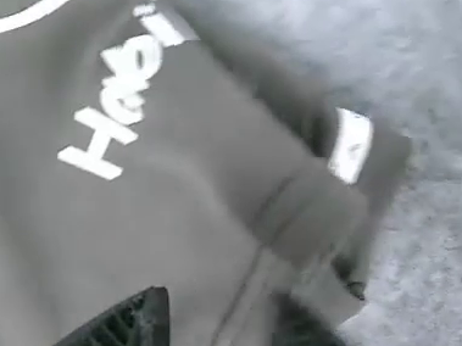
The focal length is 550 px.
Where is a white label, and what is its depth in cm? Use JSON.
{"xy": [355, 133], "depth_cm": 16.7}
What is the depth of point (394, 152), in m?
0.187
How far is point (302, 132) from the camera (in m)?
0.173
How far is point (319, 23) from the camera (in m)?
0.185
